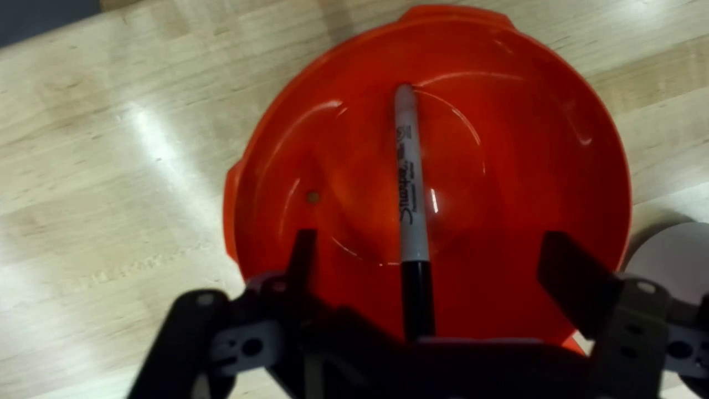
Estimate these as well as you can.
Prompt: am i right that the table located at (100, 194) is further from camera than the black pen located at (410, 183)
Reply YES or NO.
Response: YES

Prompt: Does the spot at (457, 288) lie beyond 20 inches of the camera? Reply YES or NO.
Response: NO

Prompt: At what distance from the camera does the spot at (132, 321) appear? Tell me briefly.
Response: The camera sees the spot at (132, 321) at a depth of 9.1 inches.

